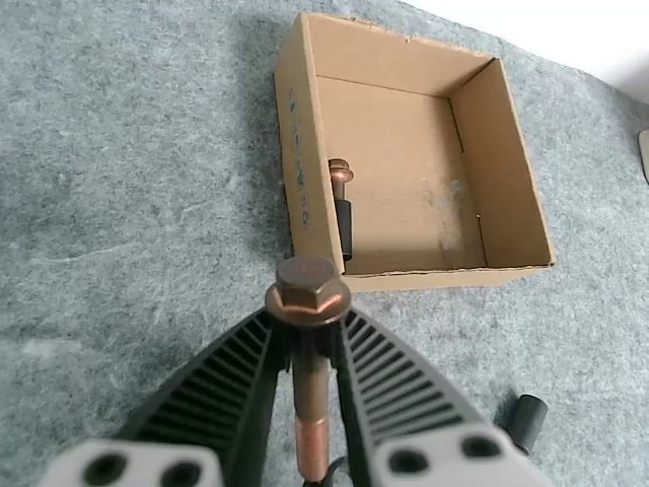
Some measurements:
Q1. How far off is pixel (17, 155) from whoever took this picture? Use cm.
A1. I'd estimate 22.0 centimeters.

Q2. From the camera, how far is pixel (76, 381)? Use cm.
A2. It's roughly 20.2 centimeters from the lens.

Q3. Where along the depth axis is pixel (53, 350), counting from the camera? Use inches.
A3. Looks like 7.9 inches.

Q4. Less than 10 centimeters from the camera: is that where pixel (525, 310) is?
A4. no

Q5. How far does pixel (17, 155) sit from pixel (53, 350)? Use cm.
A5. Roughly 9.5 centimeters.

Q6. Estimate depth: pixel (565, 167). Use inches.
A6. Close to 15.8 inches.

